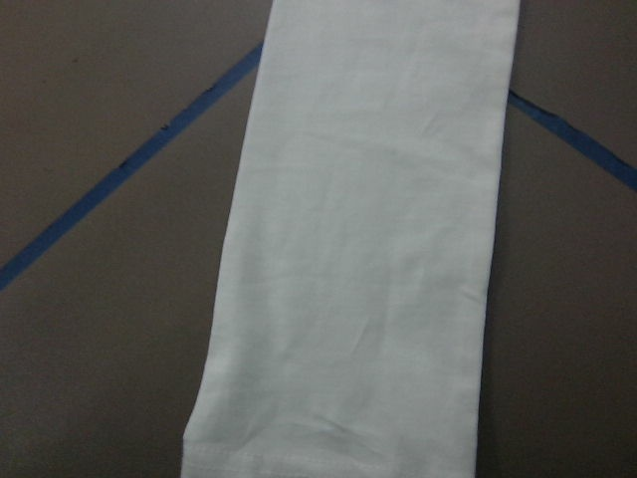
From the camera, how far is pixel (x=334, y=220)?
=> 21.9 cm
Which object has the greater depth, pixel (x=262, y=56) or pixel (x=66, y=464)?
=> Pixel (x=262, y=56)
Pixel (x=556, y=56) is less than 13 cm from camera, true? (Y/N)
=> N
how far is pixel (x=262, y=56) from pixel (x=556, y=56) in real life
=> 15.5 cm
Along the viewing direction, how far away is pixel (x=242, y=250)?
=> 22.3 cm
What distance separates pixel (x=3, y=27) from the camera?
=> 28.1 cm
